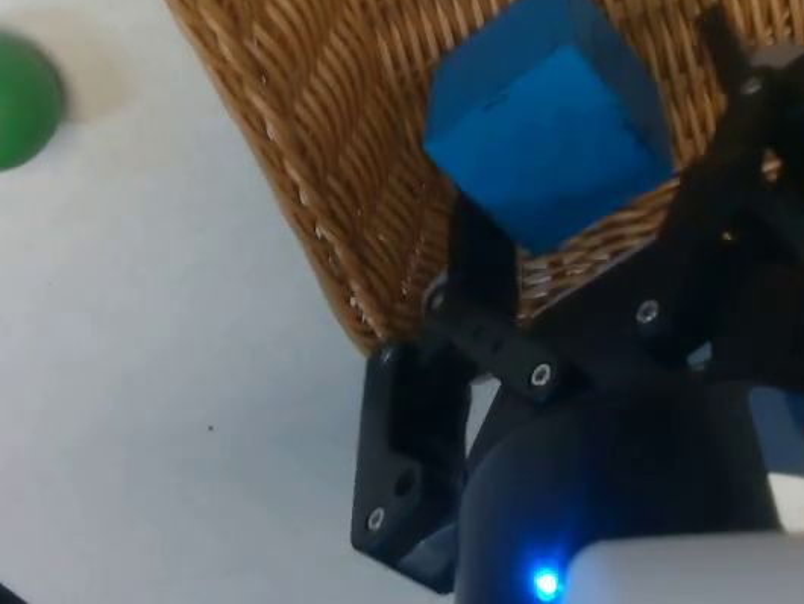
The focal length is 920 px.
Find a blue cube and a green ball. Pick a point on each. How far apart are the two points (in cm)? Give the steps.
Blue cube: pixel (548, 126), depth ≈ 23.9 cm
Green ball: pixel (32, 91), depth ≈ 28.9 cm
Difference in the image plane ≈ 15.8 cm
Depth difference = 28.9 − 23.9 = 5.0 cm
Total distance = √(difference in the image plane² + depth difference²) = √(15.8² + 5.0²) = 16.6 cm
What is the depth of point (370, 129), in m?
0.286
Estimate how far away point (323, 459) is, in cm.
43.7
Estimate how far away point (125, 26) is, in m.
0.301
